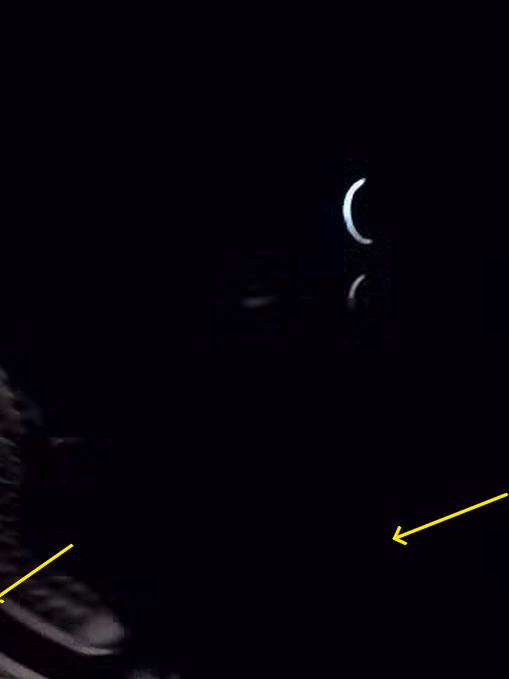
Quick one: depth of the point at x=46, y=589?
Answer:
Somewhere near 31 centimetres.
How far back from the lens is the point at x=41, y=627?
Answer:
Approximately 31 centimetres.
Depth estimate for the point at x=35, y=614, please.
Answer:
About 31 centimetres.
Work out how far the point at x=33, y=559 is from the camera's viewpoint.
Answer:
32 centimetres from the camera.
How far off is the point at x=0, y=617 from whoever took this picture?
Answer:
30 centimetres.
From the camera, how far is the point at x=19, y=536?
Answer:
It's roughly 32 centimetres from the lens.
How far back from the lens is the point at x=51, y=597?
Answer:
Looks like 31 centimetres.
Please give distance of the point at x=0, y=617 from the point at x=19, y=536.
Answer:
approx 6 centimetres
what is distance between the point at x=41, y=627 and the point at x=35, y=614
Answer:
About 1 centimetre.
